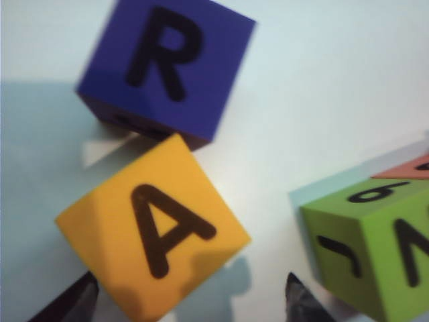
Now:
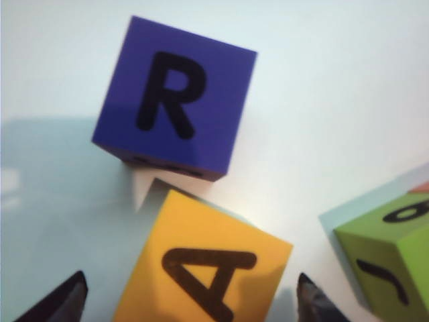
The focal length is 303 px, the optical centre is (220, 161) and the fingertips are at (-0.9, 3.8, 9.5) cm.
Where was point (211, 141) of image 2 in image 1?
[201, 106]
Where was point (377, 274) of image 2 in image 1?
[335, 249]
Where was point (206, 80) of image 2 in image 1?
[203, 43]
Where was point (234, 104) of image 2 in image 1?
[228, 71]
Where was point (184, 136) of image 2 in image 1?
[173, 98]
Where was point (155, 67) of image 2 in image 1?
[152, 22]
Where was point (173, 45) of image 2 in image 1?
[173, 2]
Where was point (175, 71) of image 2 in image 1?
[172, 29]
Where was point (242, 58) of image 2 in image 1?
[241, 25]
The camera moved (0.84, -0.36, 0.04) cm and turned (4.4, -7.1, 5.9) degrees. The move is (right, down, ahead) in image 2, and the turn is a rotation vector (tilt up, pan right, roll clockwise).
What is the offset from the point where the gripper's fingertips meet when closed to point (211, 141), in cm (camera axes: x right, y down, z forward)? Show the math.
In image 1: (201, 106)
Lens distortion: small
With the camera's turn undone = (201, 106) rotated by (-4.4, 7.1, -5.9) degrees = (234, 130)
Disparity in x = 234 - 211 = 23 px
Pixels from centre = 234 - 220 = 14 px
Depth = (focal length · move right - pixels from centre · move ahead) / disparity = (303 · 0.84 - 14 · 0.04) / 23 = (254.52 - 0.56) / 23 = 253.96 / 23 = 11.0 cm
Right of the camera = (x - centre x) · depth / focal length = (211 - 220) · 11.0 / 303 = -0.3 cm
Down from the camera = (y - centre y) · depth / focal length = (141 - 161) · 11.0 / 303 = -0.7 cm
Offset = (right, down, depth) - fingertips = (-0.3, -0.7, 11.0) - (-0.9, 3.8, 9.5) = (0.6, -4.5, 1.5) cm
Would the fingertips close on that exact spot? no
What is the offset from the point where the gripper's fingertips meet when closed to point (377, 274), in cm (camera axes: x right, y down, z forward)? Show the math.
In image 1: (335, 249)
Lens distortion: small
With the camera's turn undone = (335, 249) rotated by (-4.4, 7.1, -5.9) degrees = (395, 266)
Disparity in x = 395 - 377 = 18 px
Pixels from centre = 395 - 220 = 175 px
Depth = (focal length · move right - pixels from centre · move ahead) / disparity = (303 · 0.84 - 175 · 0.04) / 18 = (254.52 - 7) / 18 = 247.52 / 18 = 13.8 cm
Right of the camera = (x - centre x) · depth / focal length = (377 - 220) · 13.8 / 303 = 7.2 cm
Down from the camera = (y - centre y) · depth / focal length = (274 - 161) · 13.8 / 303 = 5.1 cm
Offset = (right, down, depth) - fingertips = (7.2, 5.1, 13.8) - (-0.9, 3.8, 9.5) = (8.1, 1.3, 4.3) cm
Would the fingertips close on that exact spot? no
